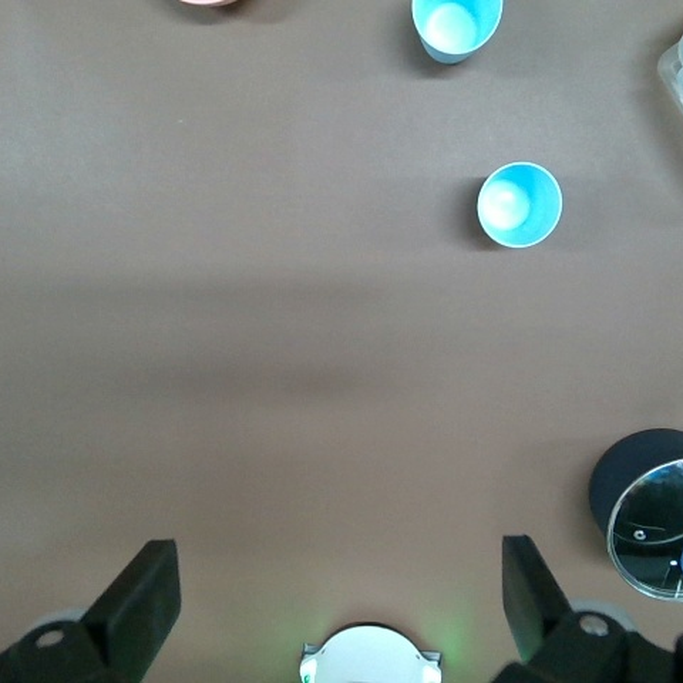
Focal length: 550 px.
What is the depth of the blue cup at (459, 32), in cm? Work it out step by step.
Physical size ≈ 7.1 cm
Edge pixels: (419, 32), (494, 32)
Apparent size = 494 − 419 = 75 px
Distance from the camera = focal length × physical size ÷ apparent size = 550 × 7.1 ÷ 75 = 52.1 cm
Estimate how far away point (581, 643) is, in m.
0.10
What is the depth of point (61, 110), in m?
0.58
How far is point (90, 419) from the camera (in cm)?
67.5
